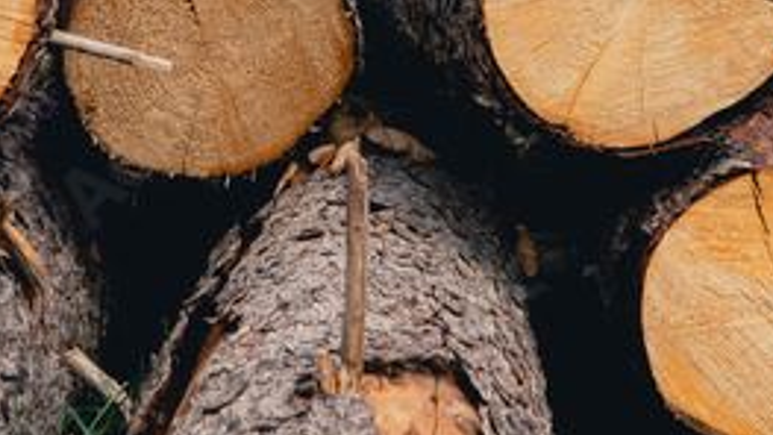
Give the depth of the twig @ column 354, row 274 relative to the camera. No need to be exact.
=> 113cm
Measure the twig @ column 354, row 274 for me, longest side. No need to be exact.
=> 17cm
